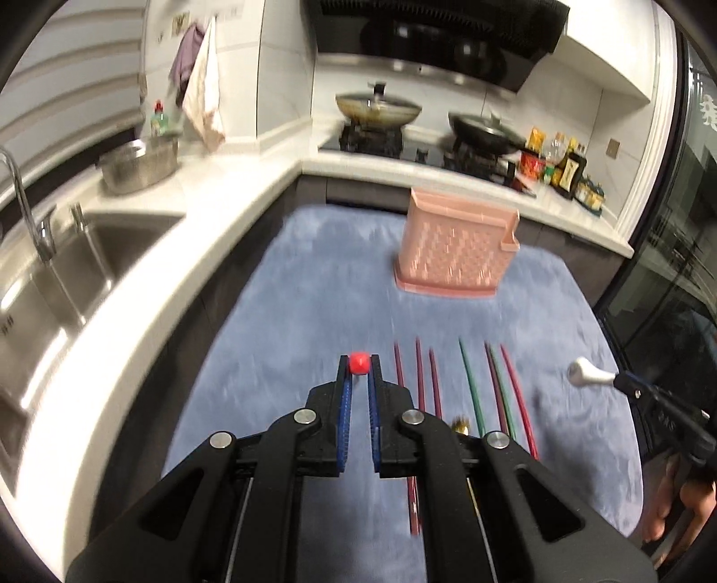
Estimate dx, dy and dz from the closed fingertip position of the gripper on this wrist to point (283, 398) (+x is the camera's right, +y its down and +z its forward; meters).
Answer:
(-0.085, 0.087, 0.156)

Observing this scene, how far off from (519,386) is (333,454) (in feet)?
1.17

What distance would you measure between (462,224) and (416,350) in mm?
181

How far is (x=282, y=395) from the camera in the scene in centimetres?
28.9

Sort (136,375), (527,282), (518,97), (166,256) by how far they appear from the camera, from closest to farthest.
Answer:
(136,375) < (166,256) < (527,282) < (518,97)

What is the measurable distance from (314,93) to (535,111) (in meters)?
1.07

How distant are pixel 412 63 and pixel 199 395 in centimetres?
127.6

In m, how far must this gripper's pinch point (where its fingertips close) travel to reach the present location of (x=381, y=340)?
0.23

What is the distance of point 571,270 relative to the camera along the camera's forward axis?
0.84 meters

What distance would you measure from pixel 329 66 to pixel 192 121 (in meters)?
0.72

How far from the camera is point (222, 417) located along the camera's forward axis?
0.843ft

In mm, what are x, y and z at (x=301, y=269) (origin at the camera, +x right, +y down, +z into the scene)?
(-94, -35, 445)

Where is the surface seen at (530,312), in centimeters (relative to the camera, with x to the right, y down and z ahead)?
(31.0, 3.9, 43.0)

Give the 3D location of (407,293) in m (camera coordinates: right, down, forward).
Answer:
(0.076, 0.005, 0.431)

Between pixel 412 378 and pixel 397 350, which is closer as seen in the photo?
pixel 412 378

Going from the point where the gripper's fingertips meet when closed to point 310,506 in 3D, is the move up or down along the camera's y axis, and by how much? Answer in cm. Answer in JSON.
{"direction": "down", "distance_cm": 17.4}

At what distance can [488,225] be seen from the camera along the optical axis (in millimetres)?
346

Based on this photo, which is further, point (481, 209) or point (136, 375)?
point (481, 209)

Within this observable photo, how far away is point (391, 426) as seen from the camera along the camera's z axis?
0.239 feet

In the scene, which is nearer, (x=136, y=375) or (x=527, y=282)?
(x=136, y=375)

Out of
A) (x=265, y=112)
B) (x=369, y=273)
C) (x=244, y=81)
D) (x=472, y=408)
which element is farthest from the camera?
(x=265, y=112)

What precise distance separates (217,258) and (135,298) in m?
0.15

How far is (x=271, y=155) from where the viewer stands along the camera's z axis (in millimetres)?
718

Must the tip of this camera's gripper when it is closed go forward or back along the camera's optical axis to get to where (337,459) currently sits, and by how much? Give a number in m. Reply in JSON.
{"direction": "back", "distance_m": 0.070}

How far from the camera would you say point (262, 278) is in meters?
0.42

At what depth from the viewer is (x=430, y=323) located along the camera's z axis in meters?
0.39

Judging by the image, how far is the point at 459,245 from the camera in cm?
37.2
